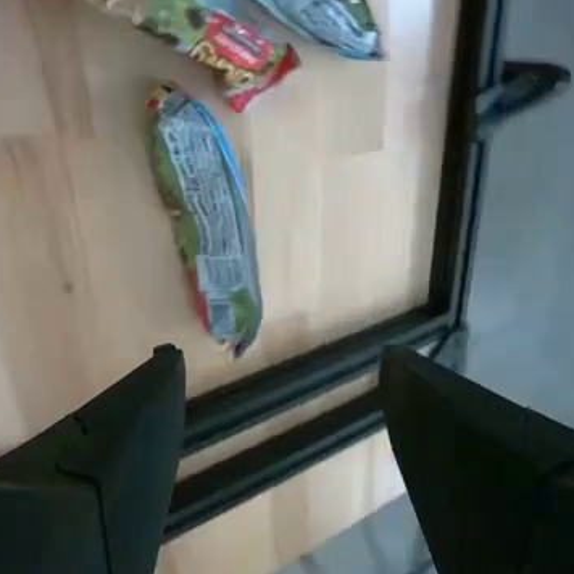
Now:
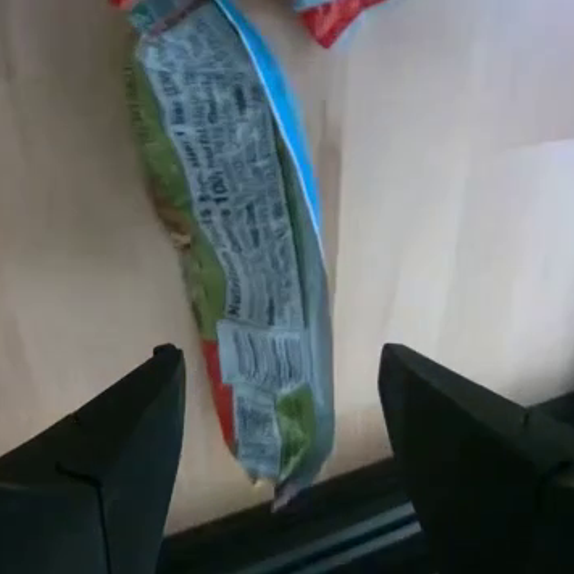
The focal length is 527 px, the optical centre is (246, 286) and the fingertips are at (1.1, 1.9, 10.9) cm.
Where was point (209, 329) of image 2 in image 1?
[191, 262]
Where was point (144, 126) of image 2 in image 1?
[160, 156]
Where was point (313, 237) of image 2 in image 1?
[244, 203]
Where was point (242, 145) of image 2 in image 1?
[206, 163]
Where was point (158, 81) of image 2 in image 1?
[167, 136]
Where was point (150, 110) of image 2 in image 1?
[163, 149]
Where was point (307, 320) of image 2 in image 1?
[243, 249]
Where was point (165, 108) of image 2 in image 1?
[169, 147]
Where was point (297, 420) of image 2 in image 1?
[242, 305]
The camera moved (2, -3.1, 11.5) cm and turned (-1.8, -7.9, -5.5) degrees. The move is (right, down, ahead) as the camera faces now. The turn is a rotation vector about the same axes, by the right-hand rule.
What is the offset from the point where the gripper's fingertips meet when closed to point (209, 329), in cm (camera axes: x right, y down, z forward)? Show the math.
Same point in image 1: (191, 262)
Lens distortion: small
Corrected for the turn = (191, 262) rotated by (1.8, 7.9, 5.5) degrees = (267, 244)
Shift in y = 244 - 329 = -85 px
Pixels from centre = 244 - 286 = -42 px
Depth = (focal length · move down - pixels from centre · move ahead) / shift = (527 · (-3.1) - (-42) · 11.5) / (-85) = (-1633.7 - (-483)) / (-85) = -1150.7 / (-85) = 13.5 cm
Right of the camera = (x - centre x) · depth / focal length = (209 - 246) · 13.5 / 527 = -0.9 cm
Down from the camera = (y - centre y) · depth / focal length = (329 - 286) · 13.5 / 527 = 1.1 cm
From the fingertips = (right, down, depth) - fingertips = (-0.9, 1.1, 13.5) - (1.1, 1.9, 10.9) = (-2.0, -0.8, 2.6) cm
Is that point where the fingertips would close? no
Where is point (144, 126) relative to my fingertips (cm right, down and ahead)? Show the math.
Same point in image 1: (160, 156)
Lens distortion: small
Corrected for the turn = (160, 156) rotated by (1.8, 7.9, 5.5) degrees = (246, 136)
Shift in x = 246 - 144 = 102 px
Pixels from centre = 246 - 246 = 0 px
Depth = (focal length · move right - pixels from centre · move ahead) / shift = (527 · 2 - 0 · 11.5) / 102 = (1054 - 0) / 102 = 1054 / 102 = 10.3 cm
Right of the camera = (x - centre x) · depth / focal length = (144 - 246) · 10.3 / 527 = -2.0 cm
Down from the camera = (y - centre y) · depth / focal length = (126 - 286) · 10.3 / 527 = -3.1 cm
From the fingertips = (right, down, depth) - fingertips = (-2.0, -3.1, 10.3) - (1.1, 1.9, 10.9) = (-3.1, -5.0, -0.6) cm
Is that point where the fingertips would close? no
